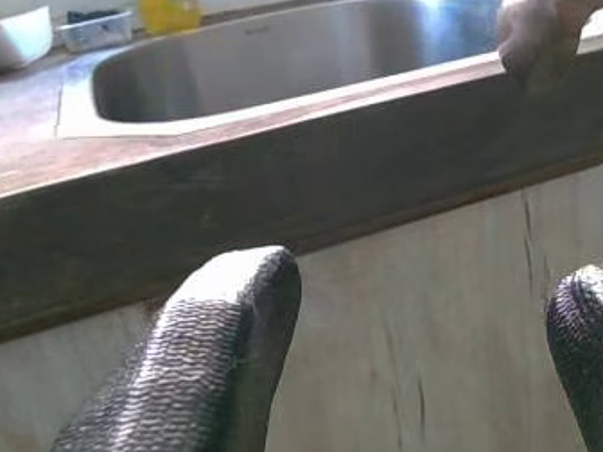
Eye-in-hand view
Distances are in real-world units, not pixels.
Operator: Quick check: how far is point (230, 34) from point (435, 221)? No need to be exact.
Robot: 0.49 m
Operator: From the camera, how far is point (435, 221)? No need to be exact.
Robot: 0.51 m
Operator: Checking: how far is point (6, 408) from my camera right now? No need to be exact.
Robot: 0.48 m
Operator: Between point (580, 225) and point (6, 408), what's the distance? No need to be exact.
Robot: 0.42 m
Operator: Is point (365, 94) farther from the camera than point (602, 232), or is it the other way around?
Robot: Point (602, 232)
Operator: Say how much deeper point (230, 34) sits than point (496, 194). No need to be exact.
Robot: 0.40 m
